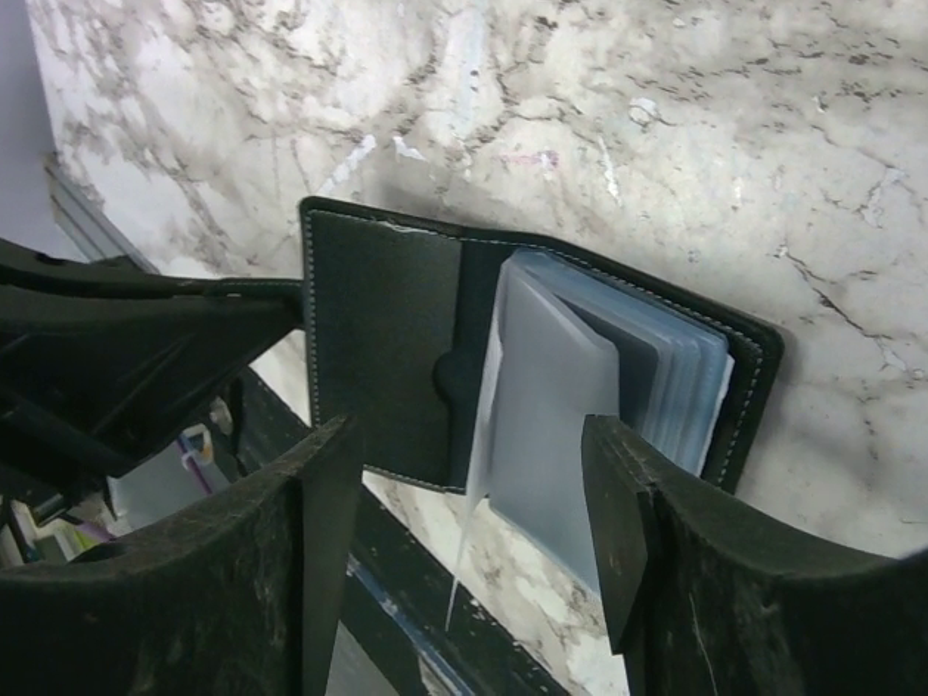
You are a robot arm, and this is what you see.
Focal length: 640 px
Horizontally, the card holder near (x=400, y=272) is offset from the gripper to the left.
Looking through the camera, the card holder is about 20.4 cm away.
